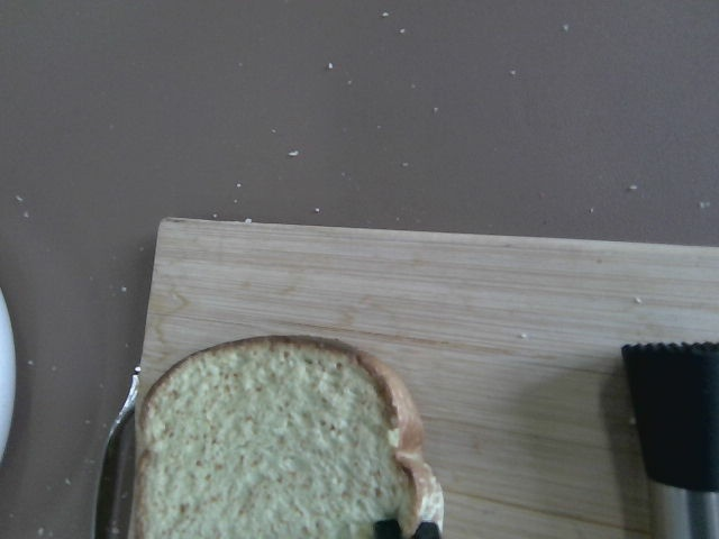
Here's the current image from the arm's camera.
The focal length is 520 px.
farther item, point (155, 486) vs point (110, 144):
point (110, 144)
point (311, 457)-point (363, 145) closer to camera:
point (311, 457)
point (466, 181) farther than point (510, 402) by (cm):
3.2
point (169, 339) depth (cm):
21.3
